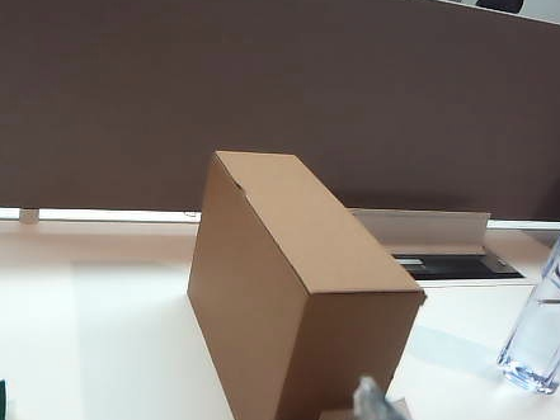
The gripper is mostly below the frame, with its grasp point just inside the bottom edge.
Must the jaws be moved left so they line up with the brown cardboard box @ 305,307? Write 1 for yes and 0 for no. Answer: 0
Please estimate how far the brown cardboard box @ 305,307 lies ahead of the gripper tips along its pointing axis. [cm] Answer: About 22.5 cm
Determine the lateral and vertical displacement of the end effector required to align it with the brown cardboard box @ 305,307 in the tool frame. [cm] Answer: Right: 6.8 cm; down: 17.9 cm
